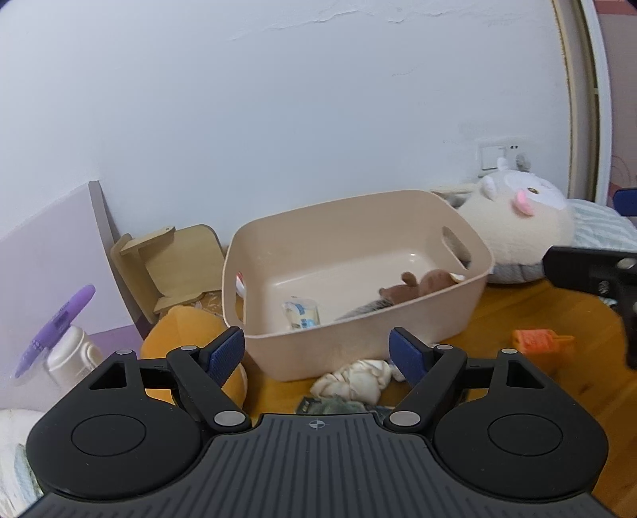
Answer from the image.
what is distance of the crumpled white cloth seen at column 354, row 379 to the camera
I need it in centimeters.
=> I'd say 28.2 centimeters.
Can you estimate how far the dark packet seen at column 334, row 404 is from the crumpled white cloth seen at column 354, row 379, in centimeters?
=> They're about 3.3 centimeters apart.
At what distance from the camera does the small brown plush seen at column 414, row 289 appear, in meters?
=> Close to 0.355 meters.
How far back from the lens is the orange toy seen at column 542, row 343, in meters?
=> Around 0.240 meters.
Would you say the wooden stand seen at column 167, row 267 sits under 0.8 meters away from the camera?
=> Yes.
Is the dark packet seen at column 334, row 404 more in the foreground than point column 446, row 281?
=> Yes.
